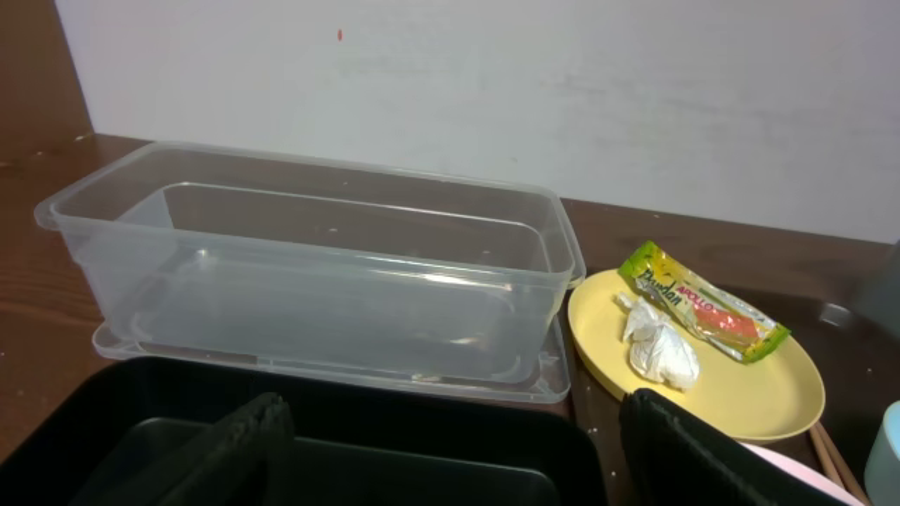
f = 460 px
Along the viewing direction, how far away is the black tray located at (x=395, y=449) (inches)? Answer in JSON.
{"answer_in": 10.4}

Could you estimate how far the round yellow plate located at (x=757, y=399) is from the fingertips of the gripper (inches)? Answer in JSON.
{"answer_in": 12.9}

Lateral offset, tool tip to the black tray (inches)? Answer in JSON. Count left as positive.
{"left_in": 1.3}

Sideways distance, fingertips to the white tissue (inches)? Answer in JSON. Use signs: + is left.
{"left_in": -5.9}

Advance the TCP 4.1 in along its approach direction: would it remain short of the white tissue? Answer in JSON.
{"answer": true}

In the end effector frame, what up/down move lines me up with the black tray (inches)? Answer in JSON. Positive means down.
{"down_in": 5.7}

